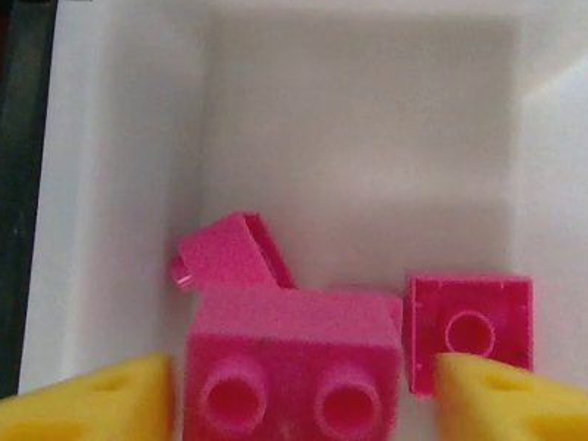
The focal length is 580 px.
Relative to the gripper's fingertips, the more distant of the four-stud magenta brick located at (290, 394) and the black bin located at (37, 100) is the black bin.
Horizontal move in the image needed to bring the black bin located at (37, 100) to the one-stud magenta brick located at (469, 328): right.
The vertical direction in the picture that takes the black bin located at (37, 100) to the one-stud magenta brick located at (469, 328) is down.
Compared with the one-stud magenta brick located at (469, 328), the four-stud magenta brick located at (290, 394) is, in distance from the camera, closer.
